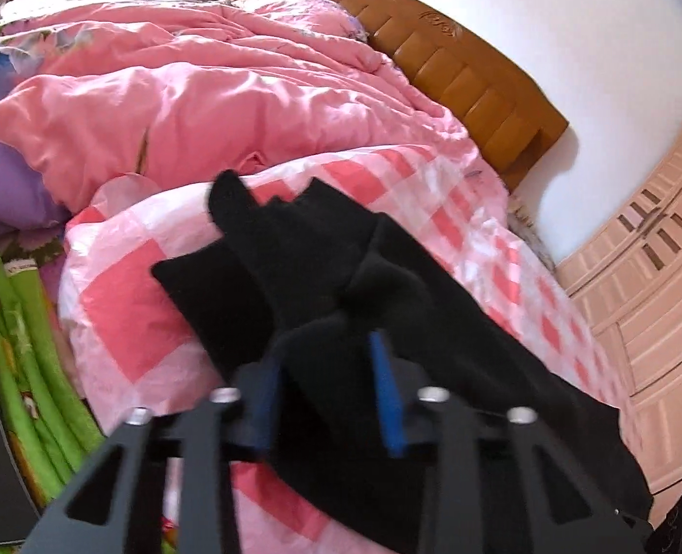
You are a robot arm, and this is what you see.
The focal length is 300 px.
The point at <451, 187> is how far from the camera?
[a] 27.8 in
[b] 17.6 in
[b]
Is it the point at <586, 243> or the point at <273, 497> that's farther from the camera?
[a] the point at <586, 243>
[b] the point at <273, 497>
[a]
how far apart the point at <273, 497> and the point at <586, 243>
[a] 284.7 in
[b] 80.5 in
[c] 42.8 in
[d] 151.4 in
[b]
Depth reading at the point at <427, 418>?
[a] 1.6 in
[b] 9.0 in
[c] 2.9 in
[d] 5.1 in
[c]
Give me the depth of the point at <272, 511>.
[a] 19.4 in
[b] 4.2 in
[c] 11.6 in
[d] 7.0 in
[b]
